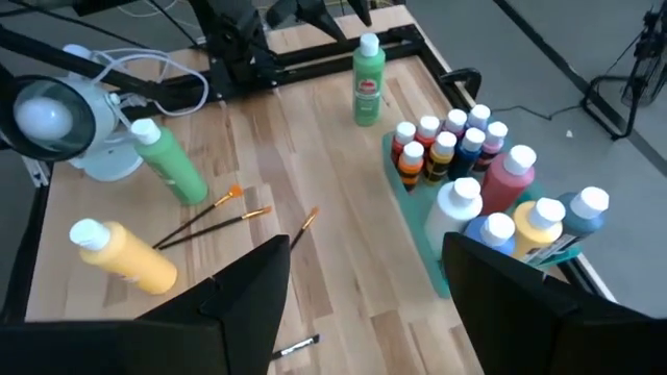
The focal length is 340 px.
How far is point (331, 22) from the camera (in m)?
0.456
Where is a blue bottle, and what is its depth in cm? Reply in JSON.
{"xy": [490, 229], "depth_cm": 32.8}
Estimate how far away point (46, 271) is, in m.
0.489
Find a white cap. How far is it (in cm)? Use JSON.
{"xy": [89, 232], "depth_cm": 34.1}
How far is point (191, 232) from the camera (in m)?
0.514
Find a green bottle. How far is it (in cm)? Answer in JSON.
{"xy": [158, 147], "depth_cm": 42.8}
